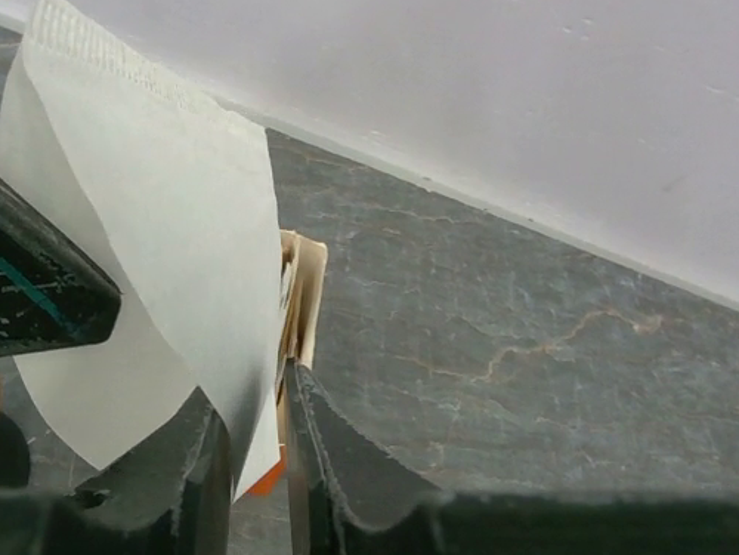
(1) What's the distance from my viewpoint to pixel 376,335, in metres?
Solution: 0.529 metres.
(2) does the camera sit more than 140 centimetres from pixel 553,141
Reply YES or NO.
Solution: NO.
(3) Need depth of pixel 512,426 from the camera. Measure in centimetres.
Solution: 52.3 centimetres.
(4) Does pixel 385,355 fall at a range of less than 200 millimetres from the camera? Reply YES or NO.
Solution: NO.
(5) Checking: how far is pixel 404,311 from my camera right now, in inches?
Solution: 21.6 inches.
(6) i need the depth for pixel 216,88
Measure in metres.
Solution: 0.614 metres.
